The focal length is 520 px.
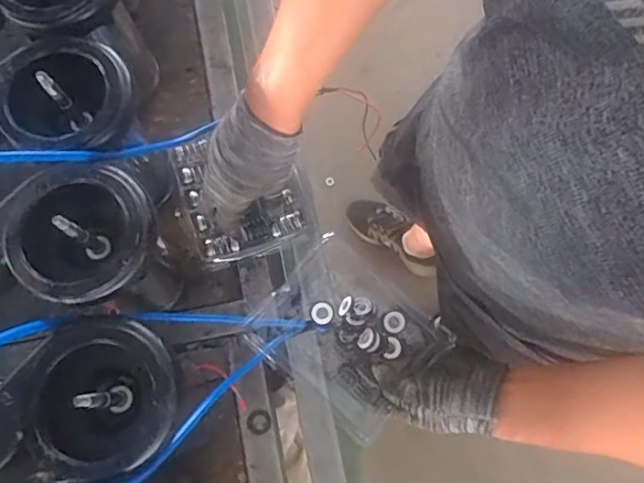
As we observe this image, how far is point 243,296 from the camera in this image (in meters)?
0.596

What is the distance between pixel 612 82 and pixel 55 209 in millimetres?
414

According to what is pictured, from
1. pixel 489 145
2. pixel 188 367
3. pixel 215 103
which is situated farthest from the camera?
pixel 215 103

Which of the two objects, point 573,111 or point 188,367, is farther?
point 188,367

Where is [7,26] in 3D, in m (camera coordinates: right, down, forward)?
(-0.308, -0.211, 0.513)

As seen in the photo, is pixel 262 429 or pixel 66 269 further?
pixel 262 429

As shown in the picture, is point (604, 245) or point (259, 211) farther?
point (259, 211)

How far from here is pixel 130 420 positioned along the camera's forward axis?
0.422 meters

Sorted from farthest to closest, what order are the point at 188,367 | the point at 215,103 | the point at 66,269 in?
the point at 215,103 > the point at 188,367 > the point at 66,269

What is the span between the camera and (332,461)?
0.579m

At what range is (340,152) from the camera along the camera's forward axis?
1.478 metres

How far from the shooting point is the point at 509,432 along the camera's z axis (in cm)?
46.3

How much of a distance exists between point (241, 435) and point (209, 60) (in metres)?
0.456

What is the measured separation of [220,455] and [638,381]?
0.405 m

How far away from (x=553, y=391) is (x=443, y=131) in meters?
0.252

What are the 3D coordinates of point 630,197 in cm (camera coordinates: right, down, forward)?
(14.7, -2.1, 25.0)

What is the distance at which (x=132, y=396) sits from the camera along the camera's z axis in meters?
0.442

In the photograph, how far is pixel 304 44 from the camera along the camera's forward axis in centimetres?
45.0

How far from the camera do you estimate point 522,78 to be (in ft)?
1.024

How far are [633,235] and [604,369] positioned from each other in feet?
0.837

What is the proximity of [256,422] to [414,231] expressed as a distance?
0.754 meters

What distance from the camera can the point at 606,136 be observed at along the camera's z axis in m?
0.247

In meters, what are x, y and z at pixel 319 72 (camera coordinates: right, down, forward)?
(-0.002, -0.150, 0.464)
